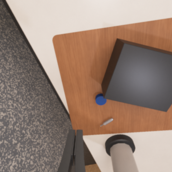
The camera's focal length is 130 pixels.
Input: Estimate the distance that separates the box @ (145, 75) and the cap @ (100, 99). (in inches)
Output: 4.8 inches
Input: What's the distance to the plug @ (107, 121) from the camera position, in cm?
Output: 35.8 centimetres
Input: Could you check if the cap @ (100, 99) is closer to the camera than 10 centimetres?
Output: No
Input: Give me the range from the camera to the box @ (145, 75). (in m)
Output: 0.236 metres
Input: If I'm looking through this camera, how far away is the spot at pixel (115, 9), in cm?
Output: 24.3 centimetres
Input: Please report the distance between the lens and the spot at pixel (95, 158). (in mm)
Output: 450 millimetres
